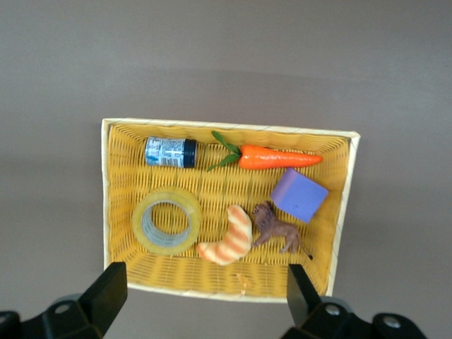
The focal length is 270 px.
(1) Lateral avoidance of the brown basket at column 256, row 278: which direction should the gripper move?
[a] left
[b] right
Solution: a
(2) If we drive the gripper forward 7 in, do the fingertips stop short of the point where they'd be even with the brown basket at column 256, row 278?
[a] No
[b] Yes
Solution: b
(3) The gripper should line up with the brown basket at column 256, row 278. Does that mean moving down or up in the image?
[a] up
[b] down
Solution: b
